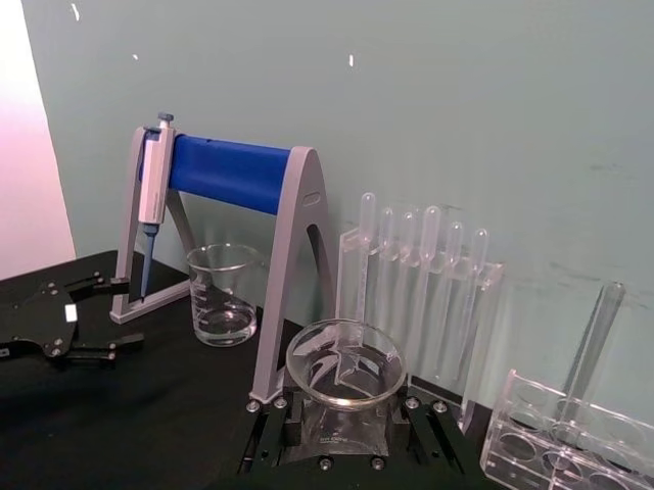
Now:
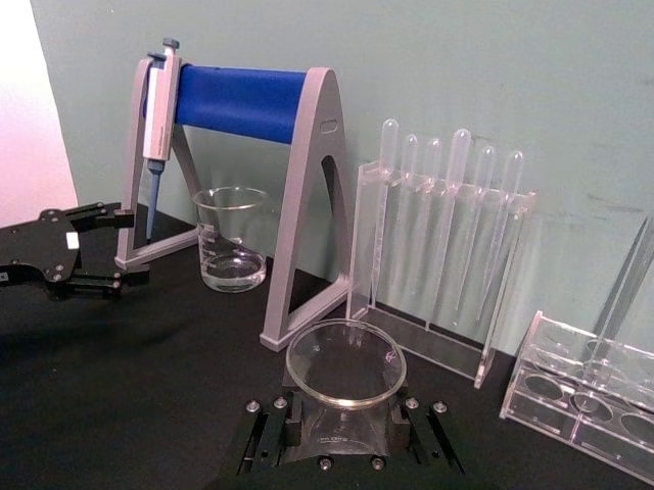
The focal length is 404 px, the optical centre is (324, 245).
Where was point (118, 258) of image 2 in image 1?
[113, 313]
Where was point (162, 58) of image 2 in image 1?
[157, 131]
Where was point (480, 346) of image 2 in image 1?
[459, 401]
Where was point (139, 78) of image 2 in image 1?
[135, 144]
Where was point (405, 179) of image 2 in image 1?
[383, 247]
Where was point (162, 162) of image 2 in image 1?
[157, 225]
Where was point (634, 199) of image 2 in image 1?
[590, 269]
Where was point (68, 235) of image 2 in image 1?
[67, 307]
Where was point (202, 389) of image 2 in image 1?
[193, 452]
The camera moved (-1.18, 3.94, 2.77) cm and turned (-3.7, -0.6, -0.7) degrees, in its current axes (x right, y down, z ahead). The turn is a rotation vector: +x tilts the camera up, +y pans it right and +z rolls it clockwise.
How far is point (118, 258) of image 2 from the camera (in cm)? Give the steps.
Match in image 1: (113, 313)
Lens distortion: small
With the camera's turn undone = (113, 313) rotated by (3.7, 0.6, 0.7) degrees = (119, 284)
Disparity in y = 284 - 258 = 26 px
Pixels from centre = 284 - 245 = 39 px
Depth = (focal length × move down - pixels from centre × move ahead) / disparity = (404 × 3.94 - 39 × 2.77) / 26 = (1591.76 - 108.03) / 26 = 1483.73 / 26 = 57.1 cm
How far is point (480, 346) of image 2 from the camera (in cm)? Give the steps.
Match in image 1: (459, 401)
Lens distortion: small
With the camera's turn undone = (459, 401) rotated by (3.7, 0.6, 0.7) degrees = (459, 374)
Disparity in y = 374 - 346 = 28 px
Pixels from centre = 374 - 245 = 129 px
Depth = (focal length × move down - pixels from centre × move ahead) / disparity = (404 × 3.94 - 129 × 2.77) / 28 = (1591.76 - 357.33) / 28 = 1234.43 / 28 = 44.1 cm
